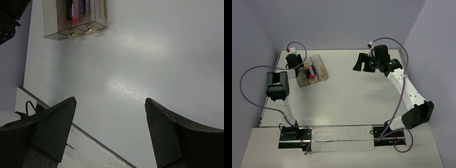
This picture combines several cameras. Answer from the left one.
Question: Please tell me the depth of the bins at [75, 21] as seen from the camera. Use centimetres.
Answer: 46.6 centimetres.

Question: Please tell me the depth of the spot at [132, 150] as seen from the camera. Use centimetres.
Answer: 42.5 centimetres.

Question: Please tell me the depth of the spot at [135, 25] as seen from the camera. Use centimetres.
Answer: 38.7 centimetres.

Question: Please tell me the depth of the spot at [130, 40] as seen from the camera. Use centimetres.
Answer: 39.8 centimetres.

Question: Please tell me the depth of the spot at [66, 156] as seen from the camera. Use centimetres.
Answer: 60.4 centimetres.

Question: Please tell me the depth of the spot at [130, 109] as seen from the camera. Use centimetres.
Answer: 41.7 centimetres.

